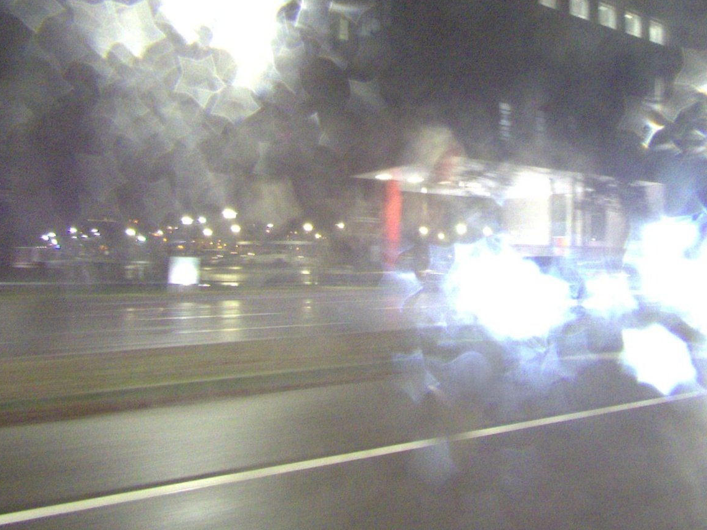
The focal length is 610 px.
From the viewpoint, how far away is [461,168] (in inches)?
1067

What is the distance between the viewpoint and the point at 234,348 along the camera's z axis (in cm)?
714

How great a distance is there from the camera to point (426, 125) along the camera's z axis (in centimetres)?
3797

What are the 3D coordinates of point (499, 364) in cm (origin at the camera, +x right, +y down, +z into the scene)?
(185, 120, 767)

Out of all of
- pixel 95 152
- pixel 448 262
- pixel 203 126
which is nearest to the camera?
pixel 95 152

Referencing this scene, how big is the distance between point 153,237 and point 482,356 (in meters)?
22.4

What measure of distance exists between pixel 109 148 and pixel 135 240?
8289 millimetres

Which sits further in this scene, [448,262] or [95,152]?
[448,262]

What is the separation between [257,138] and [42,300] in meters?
8.67

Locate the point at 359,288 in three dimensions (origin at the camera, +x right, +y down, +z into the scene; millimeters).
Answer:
(226, 872, 23355)

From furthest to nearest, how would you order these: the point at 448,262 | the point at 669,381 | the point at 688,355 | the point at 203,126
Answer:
the point at 448,262, the point at 203,126, the point at 688,355, the point at 669,381

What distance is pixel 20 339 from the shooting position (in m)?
9.02

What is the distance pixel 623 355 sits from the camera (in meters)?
8.40

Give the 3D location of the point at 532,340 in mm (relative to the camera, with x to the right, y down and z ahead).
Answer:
(2497, 1007, 8418)

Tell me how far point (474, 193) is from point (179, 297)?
16773 millimetres

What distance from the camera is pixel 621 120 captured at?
33.6 metres

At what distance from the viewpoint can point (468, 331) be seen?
28.5ft

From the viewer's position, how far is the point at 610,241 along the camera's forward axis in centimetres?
5160

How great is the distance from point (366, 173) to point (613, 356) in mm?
42750

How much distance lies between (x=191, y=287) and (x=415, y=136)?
2251 centimetres

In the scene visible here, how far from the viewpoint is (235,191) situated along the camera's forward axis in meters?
24.8

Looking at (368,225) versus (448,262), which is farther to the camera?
(368,225)

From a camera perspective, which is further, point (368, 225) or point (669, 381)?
point (368, 225)
